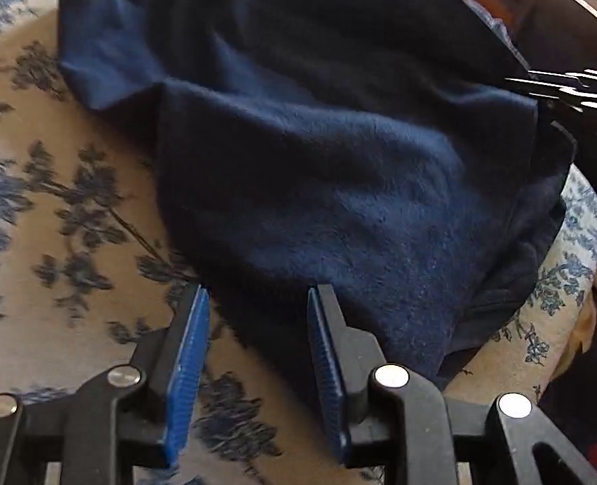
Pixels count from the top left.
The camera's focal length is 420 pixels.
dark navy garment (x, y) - [319, 122]
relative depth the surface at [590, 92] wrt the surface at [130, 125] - 5.0 cm
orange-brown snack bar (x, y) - can't see any orange-brown snack bar
